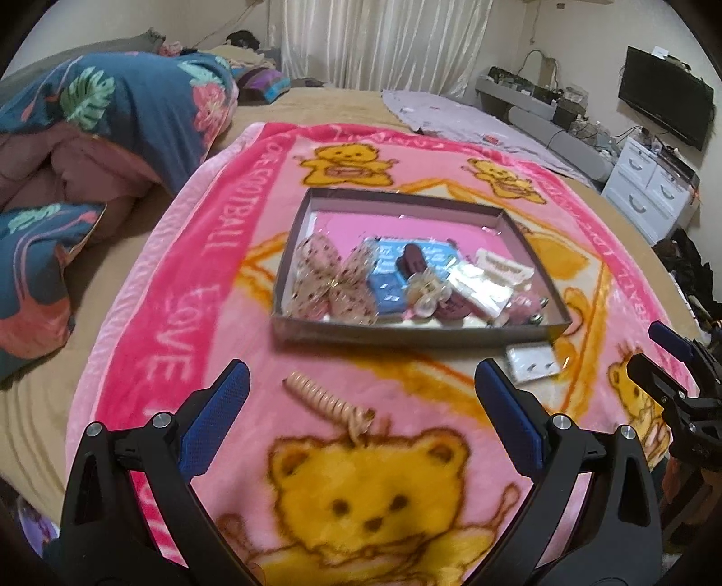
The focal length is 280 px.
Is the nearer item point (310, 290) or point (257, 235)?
point (310, 290)

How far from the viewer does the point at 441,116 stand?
0.96 metres

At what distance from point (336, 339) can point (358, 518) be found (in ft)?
0.48

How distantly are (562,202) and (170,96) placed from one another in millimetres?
865

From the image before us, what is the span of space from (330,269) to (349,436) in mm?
154

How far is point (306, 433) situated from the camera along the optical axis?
0.18 m

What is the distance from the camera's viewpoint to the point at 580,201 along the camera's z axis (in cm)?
58.8

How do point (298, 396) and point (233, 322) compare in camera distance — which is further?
point (233, 322)

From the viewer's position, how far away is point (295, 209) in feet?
1.27

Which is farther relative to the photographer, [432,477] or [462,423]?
[462,423]

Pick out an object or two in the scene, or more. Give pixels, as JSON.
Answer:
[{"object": "coiled hair tie", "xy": [327, 400]}]

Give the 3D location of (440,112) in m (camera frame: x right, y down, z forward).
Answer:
(0.380, -0.830, 1.088)

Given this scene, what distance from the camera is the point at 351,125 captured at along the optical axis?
24.37 inches

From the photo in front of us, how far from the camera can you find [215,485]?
142 mm

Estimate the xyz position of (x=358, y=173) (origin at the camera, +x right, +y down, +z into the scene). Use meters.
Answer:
(-0.003, -0.208, 0.479)

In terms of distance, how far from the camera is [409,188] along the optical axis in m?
0.46

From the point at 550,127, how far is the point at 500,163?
156.9 centimetres

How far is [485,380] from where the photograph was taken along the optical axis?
0.324 ft
